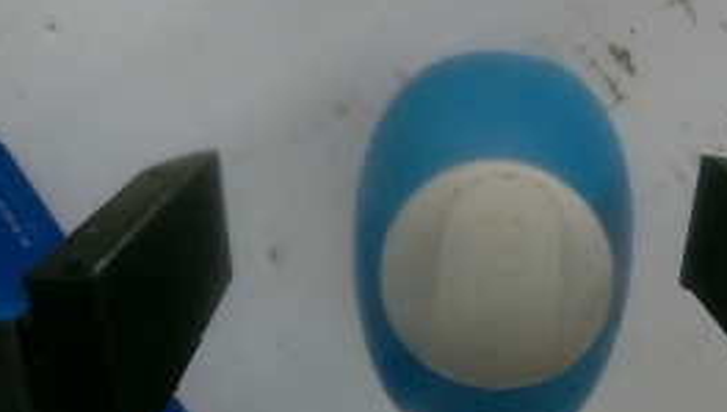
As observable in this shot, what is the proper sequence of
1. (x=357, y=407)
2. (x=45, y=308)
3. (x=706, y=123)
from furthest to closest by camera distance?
1. (x=357, y=407)
2. (x=706, y=123)
3. (x=45, y=308)

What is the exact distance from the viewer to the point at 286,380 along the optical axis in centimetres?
29.6

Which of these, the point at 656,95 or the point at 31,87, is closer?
the point at 656,95

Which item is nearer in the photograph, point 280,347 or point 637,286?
point 637,286

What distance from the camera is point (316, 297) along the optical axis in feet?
0.943

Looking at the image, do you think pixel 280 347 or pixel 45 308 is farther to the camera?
pixel 280 347

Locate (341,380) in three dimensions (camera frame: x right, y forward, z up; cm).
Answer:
(-1.0, 29.1, -8.2)

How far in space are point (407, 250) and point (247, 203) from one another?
0.213 meters

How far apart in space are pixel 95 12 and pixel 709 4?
279 mm

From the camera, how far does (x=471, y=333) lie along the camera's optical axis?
0.267 ft

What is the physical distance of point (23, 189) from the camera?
299 mm

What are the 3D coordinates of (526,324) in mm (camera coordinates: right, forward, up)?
(22, 80, -16)

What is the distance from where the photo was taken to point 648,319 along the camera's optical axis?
0.261 m

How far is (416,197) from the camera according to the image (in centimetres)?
8.5

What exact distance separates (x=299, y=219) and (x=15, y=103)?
155mm

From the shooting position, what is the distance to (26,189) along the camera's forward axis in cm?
30.1

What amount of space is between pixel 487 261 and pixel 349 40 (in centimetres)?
20.8

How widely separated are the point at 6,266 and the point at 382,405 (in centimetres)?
17.6

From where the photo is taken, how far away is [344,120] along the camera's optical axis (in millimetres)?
273

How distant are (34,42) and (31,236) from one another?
0.095 meters

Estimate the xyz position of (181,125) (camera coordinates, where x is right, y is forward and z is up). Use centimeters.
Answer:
(-8.6, 28.7, 3.8)

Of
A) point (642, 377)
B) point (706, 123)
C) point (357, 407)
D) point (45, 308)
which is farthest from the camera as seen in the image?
point (357, 407)

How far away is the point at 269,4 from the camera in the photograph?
272mm
